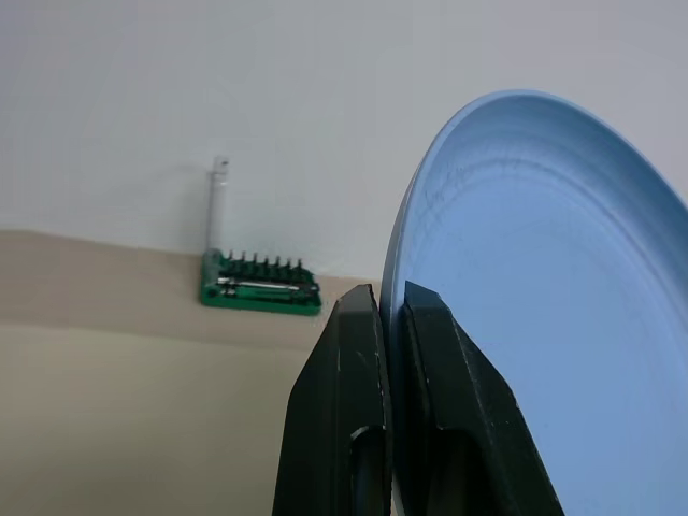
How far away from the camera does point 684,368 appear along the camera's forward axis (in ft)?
0.61

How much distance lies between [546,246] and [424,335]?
11.3cm

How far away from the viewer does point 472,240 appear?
0.462ft

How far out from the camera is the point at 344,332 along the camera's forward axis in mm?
73

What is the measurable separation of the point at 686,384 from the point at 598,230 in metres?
0.08

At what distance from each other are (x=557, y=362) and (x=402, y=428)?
0.10 meters

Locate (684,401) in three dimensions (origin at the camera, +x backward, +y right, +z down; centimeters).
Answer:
(-17.8, 14.5, 6.0)

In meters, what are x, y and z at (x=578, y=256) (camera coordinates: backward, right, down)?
(-0.174, 0.097, -0.002)

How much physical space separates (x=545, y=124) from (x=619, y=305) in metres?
0.09

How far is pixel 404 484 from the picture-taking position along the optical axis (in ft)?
0.23

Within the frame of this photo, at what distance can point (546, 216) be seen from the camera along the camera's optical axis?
16.7 cm

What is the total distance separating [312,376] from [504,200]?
115 millimetres

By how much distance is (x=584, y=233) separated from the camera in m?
0.18

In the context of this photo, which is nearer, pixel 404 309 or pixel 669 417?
pixel 404 309

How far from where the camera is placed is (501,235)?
0.15 meters

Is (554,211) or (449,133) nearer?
(449,133)

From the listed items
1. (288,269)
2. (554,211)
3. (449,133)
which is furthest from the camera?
(288,269)

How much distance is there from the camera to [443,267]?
0.13 metres

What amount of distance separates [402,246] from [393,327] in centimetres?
1.8

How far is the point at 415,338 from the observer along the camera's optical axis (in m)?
0.07

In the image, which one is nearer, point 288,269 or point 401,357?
point 401,357

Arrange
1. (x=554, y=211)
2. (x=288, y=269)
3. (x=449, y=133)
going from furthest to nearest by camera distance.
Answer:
(x=288, y=269), (x=554, y=211), (x=449, y=133)

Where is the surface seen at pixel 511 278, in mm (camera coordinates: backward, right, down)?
(-147, 58, 6)
